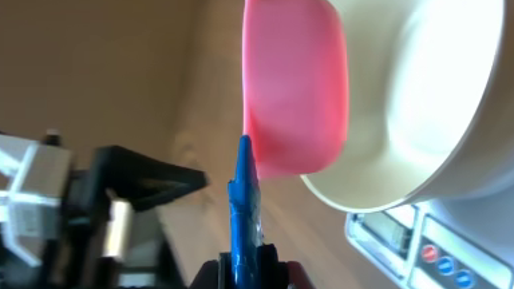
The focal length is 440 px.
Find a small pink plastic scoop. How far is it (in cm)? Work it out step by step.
Location: (295, 51)
Edge pixels: (242, 82), (347, 82)
Apparent size = 347 - 242 = 105 px
Real size: about 3.4 cm
Depth = focal length * real size / apparent size = 440 * 3.4 / 105 = 14.2 cm
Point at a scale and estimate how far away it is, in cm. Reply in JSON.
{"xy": [462, 249], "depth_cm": 25.2}
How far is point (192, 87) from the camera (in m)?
0.91
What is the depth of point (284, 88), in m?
0.13
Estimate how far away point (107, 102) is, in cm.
95.1
